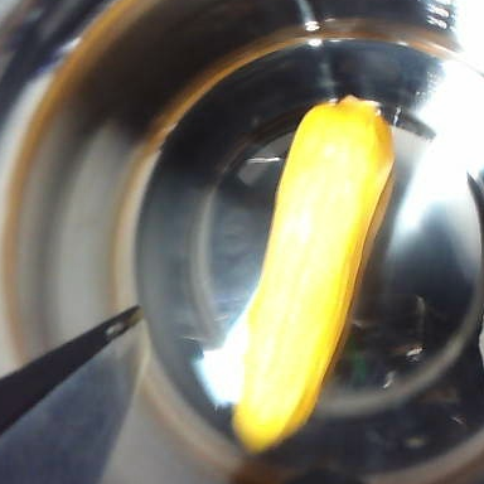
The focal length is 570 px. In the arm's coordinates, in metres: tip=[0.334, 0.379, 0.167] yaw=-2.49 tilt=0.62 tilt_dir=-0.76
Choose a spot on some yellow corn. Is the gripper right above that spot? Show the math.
Yellow corn: pixel (311, 270)
Where the gripper would land: (334, 330)
Offset right in the picture ≈ -0.008 m
Offset up in the picture ≈ 0.021 m
Picture right, in the arm's axes = (cos(yaw), sin(yaw)) = (cos(-2.49), sin(-2.49)) = (-0.795, -0.606)
Picture up, in the arm's axes = (-sin(yaw), cos(yaw)) = (0.606, -0.795)
Move = offset right · picture right + offset up · picture up = -0.008 · (-0.795, -0.606) + 0.021 · (0.606, -0.795) = (0.019, -0.012) m
Target = tip + move = (0.334, 0.379) + (0.019, -0.012) = (0.353, 0.367) m
Distance to move = √(0.019² + (-0.012)²) = 0.022 m
Lined up (within 0.02 m)? 0.022 ≥ 0.02, so no
